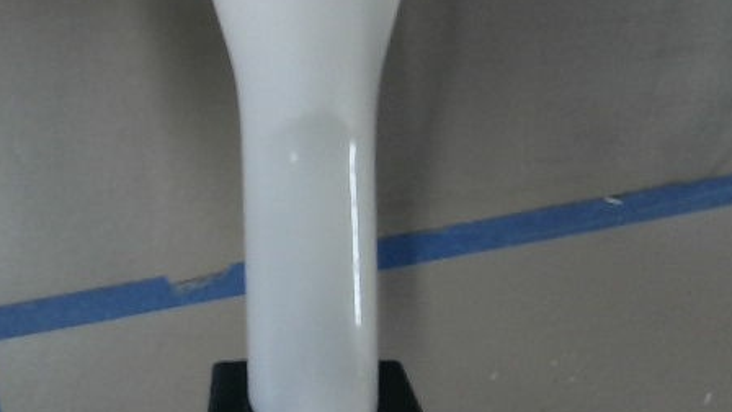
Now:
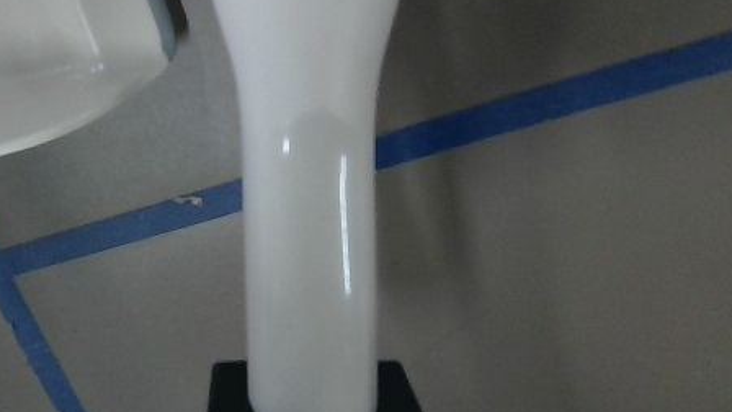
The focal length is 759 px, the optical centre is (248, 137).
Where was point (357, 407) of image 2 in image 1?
moved
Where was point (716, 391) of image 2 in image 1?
out of view
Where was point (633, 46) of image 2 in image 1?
out of view
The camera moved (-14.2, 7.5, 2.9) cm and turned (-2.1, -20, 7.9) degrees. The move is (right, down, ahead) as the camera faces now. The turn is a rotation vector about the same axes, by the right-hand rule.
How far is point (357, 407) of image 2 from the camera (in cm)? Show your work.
In image 1: it moved, so can't triangulate
Estimated depth ≈ 13.3 cm
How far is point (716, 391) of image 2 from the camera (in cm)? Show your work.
In image 1: out of view, so can't triangulate
Estimated depth ≈ 21.9 cm
